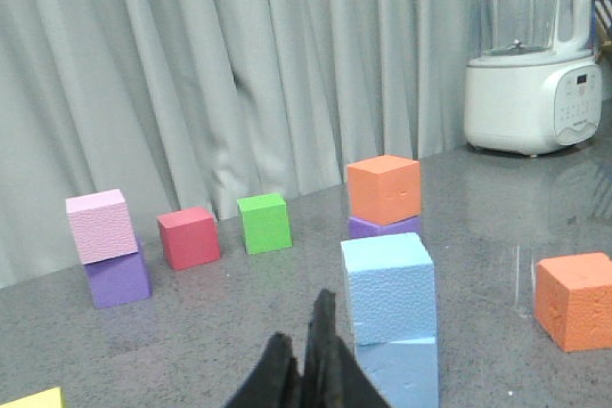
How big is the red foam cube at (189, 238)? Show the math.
True size ~ 7.4 cm
Edges: (183, 210), (196, 264)
Size in pixels = sqrt((196 - 183)**2 + (264 - 210)**2) = 56 px
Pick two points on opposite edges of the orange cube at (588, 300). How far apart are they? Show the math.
True size ~ 8.5 cm
Edges: (588, 253), (588, 349)
Size in pixels = 349 - 253 = 96 px
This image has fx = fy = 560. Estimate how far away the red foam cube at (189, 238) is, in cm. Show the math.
Distance from the camera = focal length * true size / size in pixels = 560 * 7.4 / 56 = 74.0 cm
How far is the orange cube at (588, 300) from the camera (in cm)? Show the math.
Distance from the camera = focal length * true size / size in pixels = 560 * 8.5 / 96 = 49.6 cm
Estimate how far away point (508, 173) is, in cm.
95.0
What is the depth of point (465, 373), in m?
0.46
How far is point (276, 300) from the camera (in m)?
0.61
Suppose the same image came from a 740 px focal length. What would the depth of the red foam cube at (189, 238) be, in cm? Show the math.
Distance from the camera = focal length * true size / size in pixels = 740 * 7.4 / 56 = 97.8 cm
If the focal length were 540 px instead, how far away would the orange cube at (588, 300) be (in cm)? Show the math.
Distance from the camera = focal length * true size / size in pixels = 540 * 8.5 / 96 = 47.8 cm
